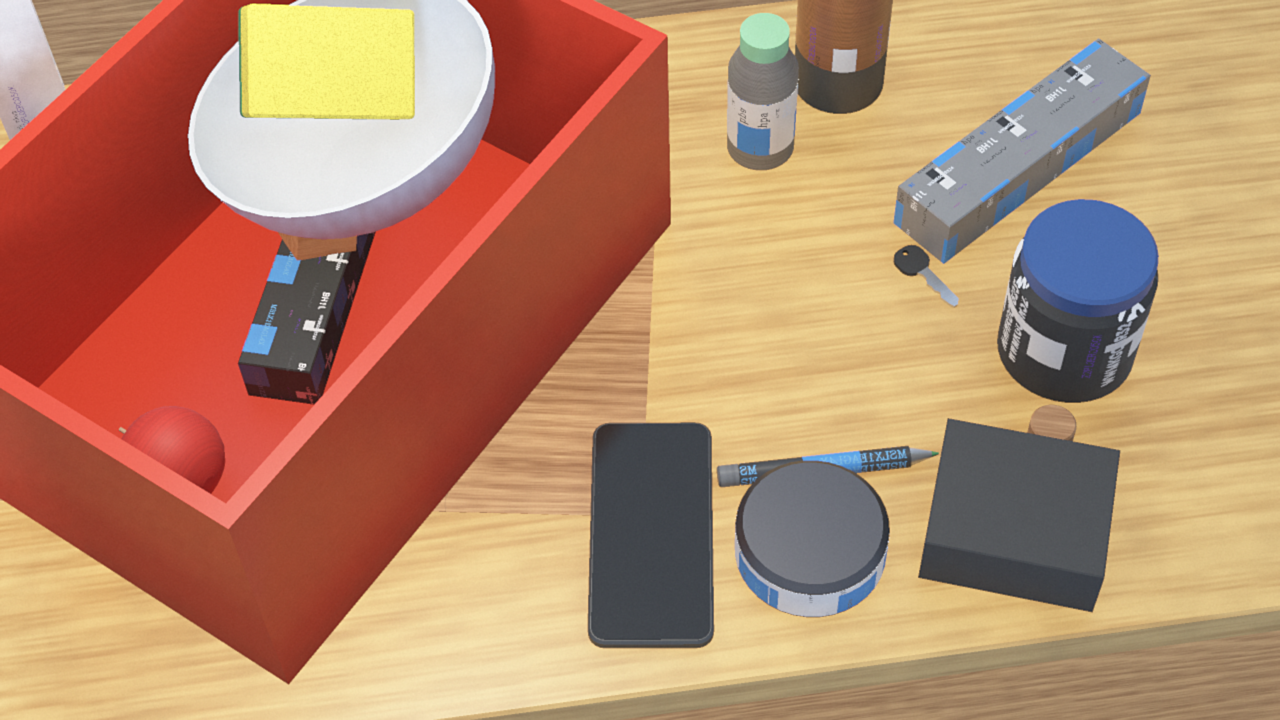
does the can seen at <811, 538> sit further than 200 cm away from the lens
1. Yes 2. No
2
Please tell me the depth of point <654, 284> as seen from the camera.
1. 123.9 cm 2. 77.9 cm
1
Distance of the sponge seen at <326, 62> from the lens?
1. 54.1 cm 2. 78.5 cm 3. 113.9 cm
3
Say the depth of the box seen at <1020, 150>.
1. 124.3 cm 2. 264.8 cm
1
